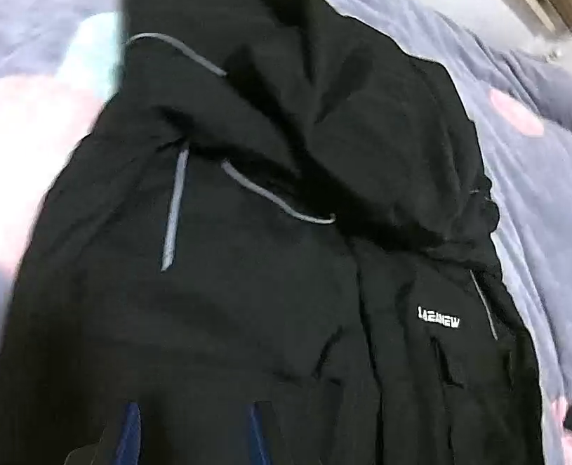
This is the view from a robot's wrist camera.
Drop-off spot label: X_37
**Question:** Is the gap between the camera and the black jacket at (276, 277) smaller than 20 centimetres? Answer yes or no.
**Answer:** no

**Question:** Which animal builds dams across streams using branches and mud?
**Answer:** The beaver builds dams from branches and mud.

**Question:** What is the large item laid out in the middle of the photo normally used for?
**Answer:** It is worn over the upper body for warmth and cover.

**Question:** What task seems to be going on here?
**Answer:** It looks like a garment is being handled, perhaps to be folded or straightened.

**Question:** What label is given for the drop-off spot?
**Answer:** X_37

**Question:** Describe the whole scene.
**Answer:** A black hooded jacket with thin pale trim lines and small white lettering on the chest lies spread out. Beneath it is a soft, pale bluish-lavender fabric with pink patches. Two dark blue tips poke in at the bottom edge.

